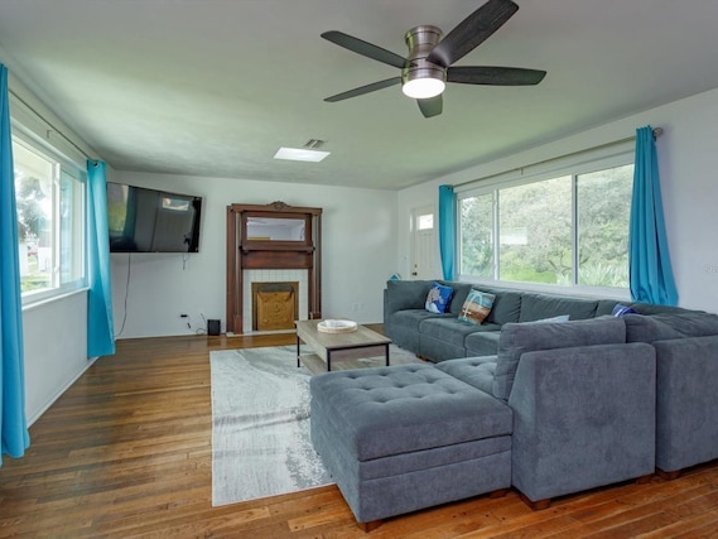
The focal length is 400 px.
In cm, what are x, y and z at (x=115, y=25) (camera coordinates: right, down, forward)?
(-124, -124, 200)

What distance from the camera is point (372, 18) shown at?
77.7 inches

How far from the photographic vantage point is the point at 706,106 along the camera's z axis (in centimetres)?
299

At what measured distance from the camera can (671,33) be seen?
2160 millimetres

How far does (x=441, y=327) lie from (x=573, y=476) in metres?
2.31

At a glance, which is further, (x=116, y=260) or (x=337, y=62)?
(x=116, y=260)

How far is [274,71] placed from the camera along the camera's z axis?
254 centimetres

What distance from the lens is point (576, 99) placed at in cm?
306

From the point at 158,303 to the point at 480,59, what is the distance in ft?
17.5

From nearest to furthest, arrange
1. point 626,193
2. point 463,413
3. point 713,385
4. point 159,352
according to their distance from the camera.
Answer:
point 463,413 < point 713,385 < point 626,193 < point 159,352

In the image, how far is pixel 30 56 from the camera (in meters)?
2.30

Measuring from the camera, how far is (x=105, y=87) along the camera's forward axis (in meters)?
2.77

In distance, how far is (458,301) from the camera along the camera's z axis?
494 cm

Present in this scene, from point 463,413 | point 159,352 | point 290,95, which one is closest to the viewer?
point 463,413

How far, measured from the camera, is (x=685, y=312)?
2822mm

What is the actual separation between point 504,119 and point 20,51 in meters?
3.44

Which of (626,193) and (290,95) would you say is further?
(626,193)

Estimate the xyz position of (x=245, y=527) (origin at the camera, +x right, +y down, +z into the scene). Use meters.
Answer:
(-0.51, 1.16, 1.79)

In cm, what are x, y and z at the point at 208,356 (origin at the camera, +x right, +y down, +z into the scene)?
(-179, 104, 471)

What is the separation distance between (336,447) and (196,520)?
2.33 ft

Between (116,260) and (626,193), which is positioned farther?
(116,260)

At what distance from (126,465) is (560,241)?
425cm

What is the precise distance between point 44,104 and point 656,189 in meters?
4.83
